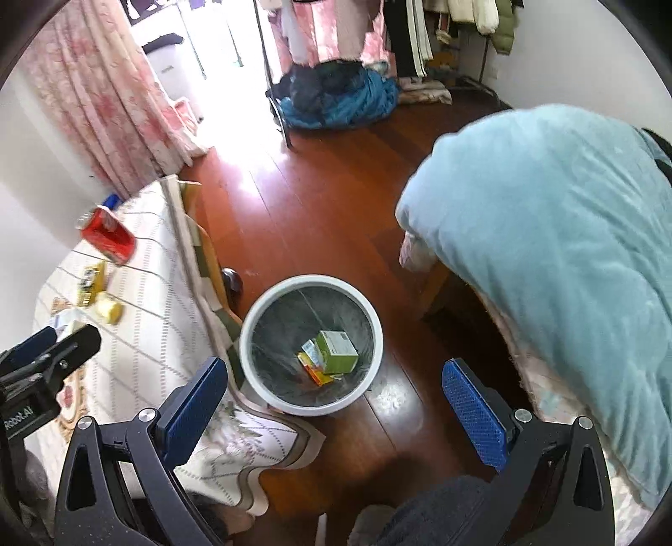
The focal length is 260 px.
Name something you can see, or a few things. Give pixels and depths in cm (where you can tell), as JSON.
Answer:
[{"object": "panda snack wrapper", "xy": [90, 281]}, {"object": "green box", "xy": [338, 350], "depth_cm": 55.0}, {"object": "table", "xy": [160, 327], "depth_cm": 28.9}, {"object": "white trash bin", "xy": [247, 323], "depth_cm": 44.6}, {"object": "red soda can", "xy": [108, 236]}, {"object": "light blue blanket", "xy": [545, 234], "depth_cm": 18.7}]

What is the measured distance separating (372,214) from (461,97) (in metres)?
1.21

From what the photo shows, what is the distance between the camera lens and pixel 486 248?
23.1 centimetres

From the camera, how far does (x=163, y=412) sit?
0.07 metres

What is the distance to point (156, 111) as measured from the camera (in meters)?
0.79

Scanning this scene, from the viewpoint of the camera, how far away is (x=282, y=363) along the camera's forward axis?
0.53m

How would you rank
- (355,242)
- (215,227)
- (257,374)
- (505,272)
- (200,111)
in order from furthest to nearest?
(200,111) > (215,227) > (355,242) > (257,374) > (505,272)

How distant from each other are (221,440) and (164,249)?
0.969 ft

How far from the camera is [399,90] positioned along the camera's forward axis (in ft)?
3.31

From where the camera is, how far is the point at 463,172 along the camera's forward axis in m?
0.25

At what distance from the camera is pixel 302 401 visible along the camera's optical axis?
1.367 ft

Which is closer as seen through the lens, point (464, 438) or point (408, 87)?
point (464, 438)

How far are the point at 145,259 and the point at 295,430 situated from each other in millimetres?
358

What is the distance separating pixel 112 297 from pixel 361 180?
873 millimetres

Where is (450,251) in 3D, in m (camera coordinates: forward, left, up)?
(0.270, -0.132, 0.038)

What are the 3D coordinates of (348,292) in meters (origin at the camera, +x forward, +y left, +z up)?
(0.453, -0.028, -0.012)

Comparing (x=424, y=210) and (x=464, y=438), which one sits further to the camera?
(x=464, y=438)

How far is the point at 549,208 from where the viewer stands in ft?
0.61
